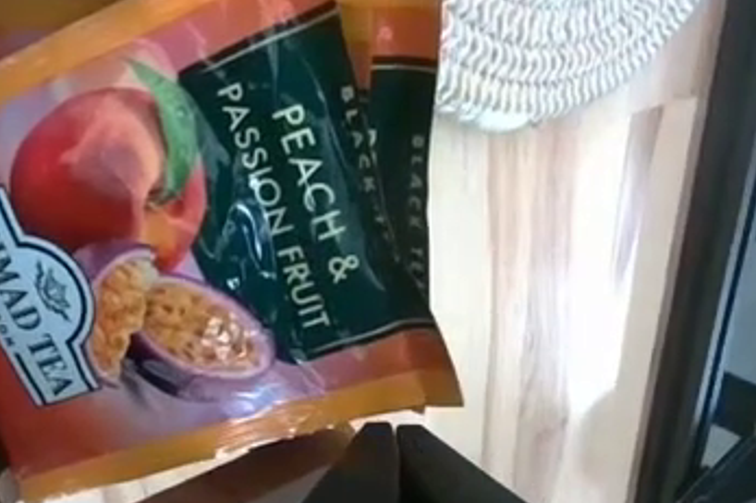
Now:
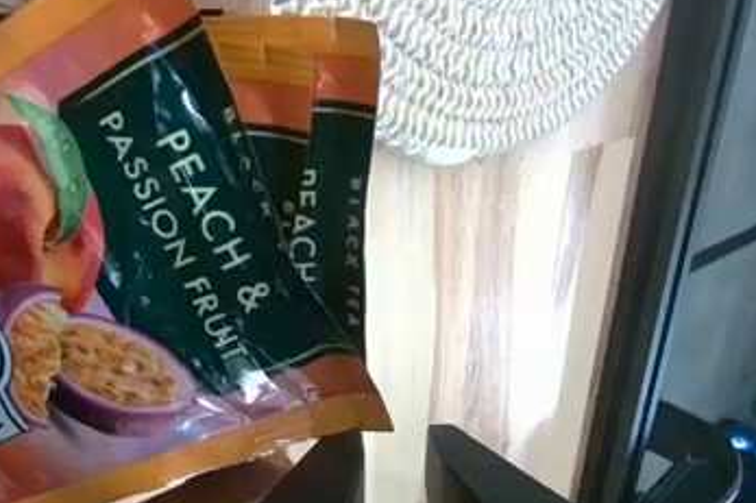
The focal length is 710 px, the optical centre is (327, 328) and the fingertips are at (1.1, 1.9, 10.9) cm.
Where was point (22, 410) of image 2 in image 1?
[95, 368]
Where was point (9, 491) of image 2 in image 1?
[70, 451]
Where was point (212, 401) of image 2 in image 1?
[287, 369]
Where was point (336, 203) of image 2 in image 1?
[397, 162]
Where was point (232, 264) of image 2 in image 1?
[327, 235]
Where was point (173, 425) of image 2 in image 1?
[245, 392]
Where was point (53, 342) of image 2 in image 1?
[139, 300]
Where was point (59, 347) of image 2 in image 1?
[145, 305]
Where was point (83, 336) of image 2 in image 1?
[171, 295]
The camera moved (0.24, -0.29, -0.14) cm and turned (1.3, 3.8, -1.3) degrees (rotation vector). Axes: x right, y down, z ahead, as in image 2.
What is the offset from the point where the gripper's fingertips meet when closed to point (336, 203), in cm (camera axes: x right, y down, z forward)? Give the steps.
Match in image 1: (397, 162)
Lens distortion: small
Without the rotation = (397, 162) rotated by (-1.3, -3.8, 1.3) degrees = (353, 181)
Disparity in y = 181 − 203 = -22 px
Pixels from centre = 181 − 328 = -147 px
Depth = (focal length × move down − pixels from centre × move ahead) / disparity = (710 × (-0.29) − (-147) × (-0.14)) / (-22) = (-205.9 − 20.58) / (-22) = -226.48 / (-22) = 10.3 cm
Right of the camera = (x − centre x) × depth / focal length = (336 − 327) × 10.3 / 710 = 0.1 cm
Down from the camera = (y − centre y) × depth / focal length = (203 − 328) × 10.3 / 710 = -1.8 cm
From the fingertips = (right, down, depth) − fingertips = (0.1, -1.8, 10.3) − (1.1, 1.9, 10.9) = (-1.0, -3.7, -0.6) cm
Would the fingertips close on that exact spot? no
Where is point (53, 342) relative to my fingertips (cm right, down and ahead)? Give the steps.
Match in image 1: (139, 300)
Lens distortion: too large to triangulate
Depth ≈ 10.0 cm
Right of the camera = (x − centre x) × depth / focal length = (53 − 327) × 10.0 / 710 = -3.9 cm
Down from the camera = (y − centre y) × depth / focal length = (342 − 328) × 10.0 / 710 = 0.2 cm
From the fingertips = (right, down, depth) − fingertips = (-3.9, 0.2, 10.0) − (1.1, 1.9, 10.9) = (-5.0, -1.7, -0.9) cm
Would the fingertips close on that exact spot? no
